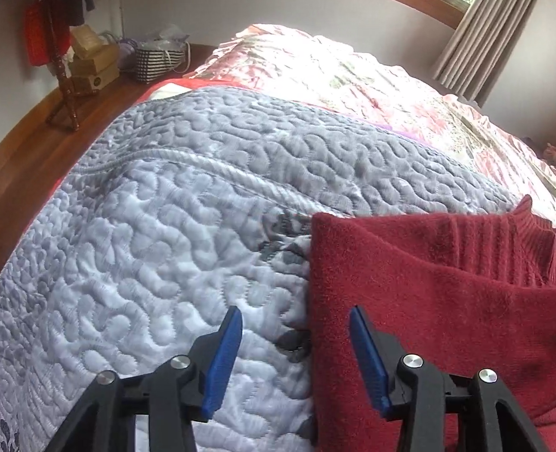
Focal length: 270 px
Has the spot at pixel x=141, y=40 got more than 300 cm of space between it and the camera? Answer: No
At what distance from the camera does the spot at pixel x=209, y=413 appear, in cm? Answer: 6.0 cm
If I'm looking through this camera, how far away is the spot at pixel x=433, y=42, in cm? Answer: 103.5 cm
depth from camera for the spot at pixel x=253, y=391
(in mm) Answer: 139 mm
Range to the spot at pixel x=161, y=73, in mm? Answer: 1490 mm
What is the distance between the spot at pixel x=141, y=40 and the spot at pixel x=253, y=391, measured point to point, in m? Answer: 2.192 m
